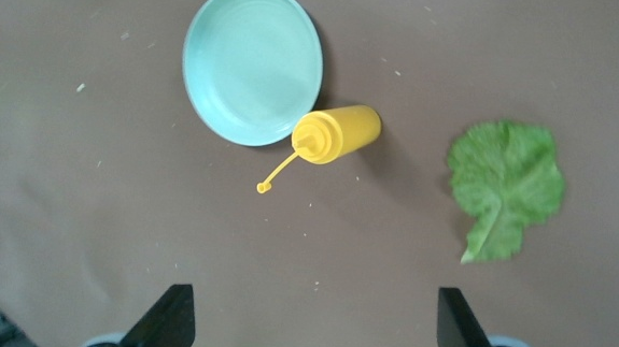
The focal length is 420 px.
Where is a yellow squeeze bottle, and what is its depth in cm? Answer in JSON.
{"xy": [326, 133], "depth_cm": 35.6}
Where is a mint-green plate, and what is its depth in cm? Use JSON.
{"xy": [252, 66], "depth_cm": 53.6}
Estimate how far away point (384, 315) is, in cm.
52.6
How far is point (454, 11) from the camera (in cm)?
44.5
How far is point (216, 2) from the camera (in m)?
0.52
